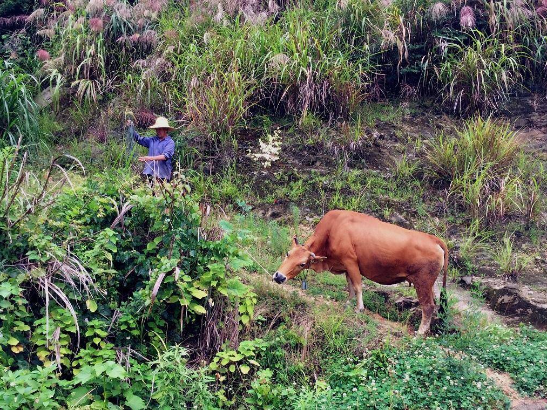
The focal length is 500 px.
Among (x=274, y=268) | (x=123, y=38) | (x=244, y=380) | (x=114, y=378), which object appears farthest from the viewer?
(x=123, y=38)

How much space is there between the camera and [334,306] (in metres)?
5.72

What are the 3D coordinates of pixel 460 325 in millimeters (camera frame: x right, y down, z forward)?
(2115, 1360, 5711)

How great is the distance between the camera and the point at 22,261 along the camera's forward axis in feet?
14.5

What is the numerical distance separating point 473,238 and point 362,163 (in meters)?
2.36

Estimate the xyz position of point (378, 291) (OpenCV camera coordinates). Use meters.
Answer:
(1.33, 1.10, 6.38)

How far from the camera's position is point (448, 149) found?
8297 mm

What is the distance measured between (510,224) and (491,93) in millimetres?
2829

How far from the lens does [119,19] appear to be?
35.2 ft

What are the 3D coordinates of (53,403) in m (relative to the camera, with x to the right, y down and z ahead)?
(-1.60, 1.45, 3.67)

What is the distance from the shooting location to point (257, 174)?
28.8ft

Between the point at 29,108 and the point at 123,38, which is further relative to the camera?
the point at 123,38

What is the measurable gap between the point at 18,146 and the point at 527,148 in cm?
805

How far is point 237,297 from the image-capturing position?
5.09m

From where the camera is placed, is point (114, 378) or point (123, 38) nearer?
point (114, 378)

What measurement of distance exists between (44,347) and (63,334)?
0.17 meters

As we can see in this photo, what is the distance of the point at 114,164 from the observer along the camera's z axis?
867cm

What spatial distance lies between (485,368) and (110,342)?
3614 mm

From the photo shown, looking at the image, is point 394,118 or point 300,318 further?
point 394,118

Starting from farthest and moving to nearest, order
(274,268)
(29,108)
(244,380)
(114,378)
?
(29,108)
(274,268)
(244,380)
(114,378)

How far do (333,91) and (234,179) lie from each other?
2509 millimetres

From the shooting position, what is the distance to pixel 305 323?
17.5ft

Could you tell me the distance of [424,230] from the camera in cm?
770
